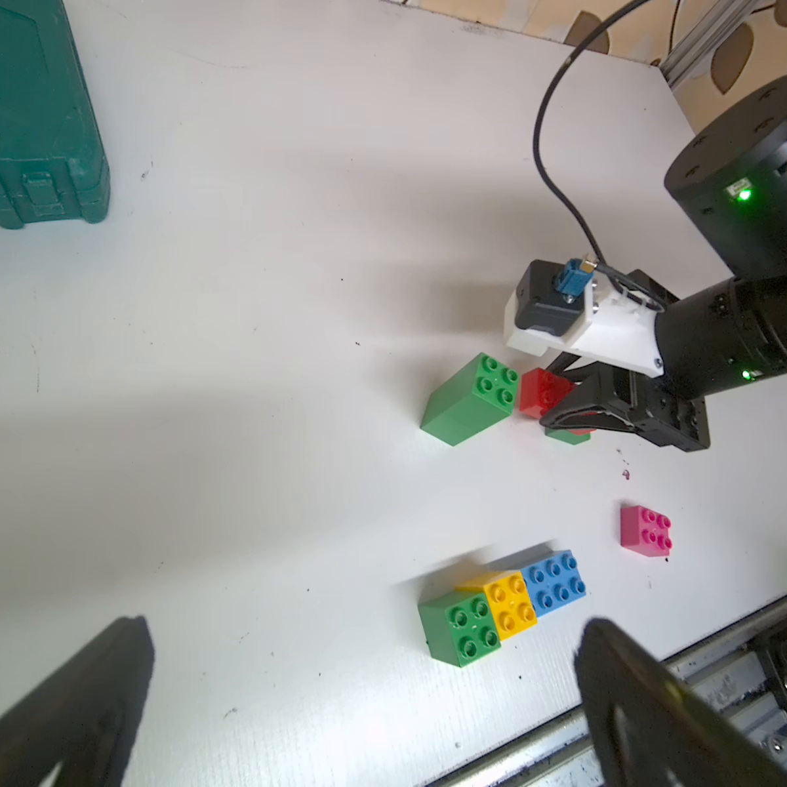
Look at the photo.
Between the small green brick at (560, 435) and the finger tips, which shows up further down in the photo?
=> In the photo, the finger tips appear further down.
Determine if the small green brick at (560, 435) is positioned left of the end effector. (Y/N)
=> N
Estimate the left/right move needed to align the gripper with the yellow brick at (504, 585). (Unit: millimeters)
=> The lateral move that lines the hand up with the yellow brick at (504, 585) is 90 millimeters right.
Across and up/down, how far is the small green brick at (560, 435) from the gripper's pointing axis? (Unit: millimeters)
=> Aligning the claw with the small green brick at (560, 435) in the tool frame takes 168 millimeters right and 112 millimeters down.
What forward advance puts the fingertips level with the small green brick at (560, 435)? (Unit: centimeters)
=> The axial distance from the jaws to the small green brick at (560, 435) is 25.8 centimeters.
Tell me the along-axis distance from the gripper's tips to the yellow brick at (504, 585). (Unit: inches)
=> For the fingertips to be even with the yellow brick at (504, 585), the arm must advance 5.4 inches.
